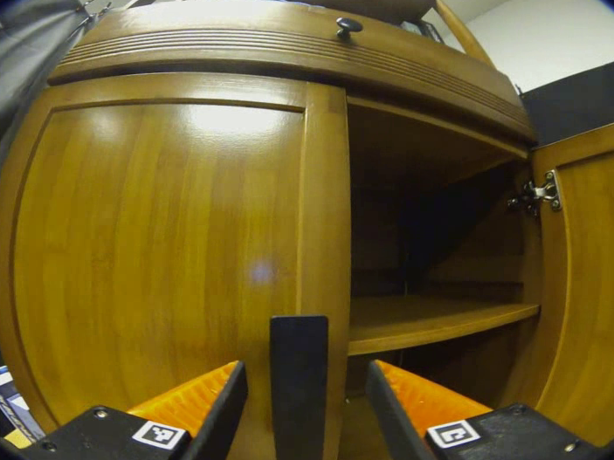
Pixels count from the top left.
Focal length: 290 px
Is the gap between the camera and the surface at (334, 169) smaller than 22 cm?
yes
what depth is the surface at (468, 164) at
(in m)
The surface at (468, 164) appears at a camera distance of 0.307 m.
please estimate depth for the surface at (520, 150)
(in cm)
Along the camera's viewing axis, the surface at (520, 150) is 24.6 cm out.
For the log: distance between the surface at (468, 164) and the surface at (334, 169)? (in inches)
The 3D distance between the surface at (468, 164) and the surface at (334, 169) comes to 9.6 in.
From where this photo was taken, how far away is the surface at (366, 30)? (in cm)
The surface at (366, 30) is at a depth of 20.2 cm.
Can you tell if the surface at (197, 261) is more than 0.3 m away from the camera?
no
